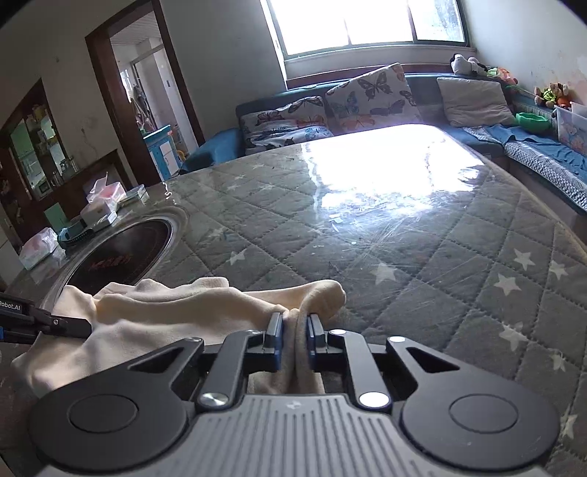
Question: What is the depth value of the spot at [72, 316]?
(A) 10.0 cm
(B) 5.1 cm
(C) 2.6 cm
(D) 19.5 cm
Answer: (D) 19.5 cm

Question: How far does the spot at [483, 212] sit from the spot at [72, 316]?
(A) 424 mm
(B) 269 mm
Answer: (A) 424 mm

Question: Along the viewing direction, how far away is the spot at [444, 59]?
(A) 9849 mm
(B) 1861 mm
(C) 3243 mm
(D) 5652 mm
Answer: (B) 1861 mm

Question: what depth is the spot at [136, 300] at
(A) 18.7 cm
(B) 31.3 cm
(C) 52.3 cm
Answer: (A) 18.7 cm

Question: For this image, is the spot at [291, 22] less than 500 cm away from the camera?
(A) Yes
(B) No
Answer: (A) Yes

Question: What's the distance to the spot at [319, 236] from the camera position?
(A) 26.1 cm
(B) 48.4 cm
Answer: (A) 26.1 cm

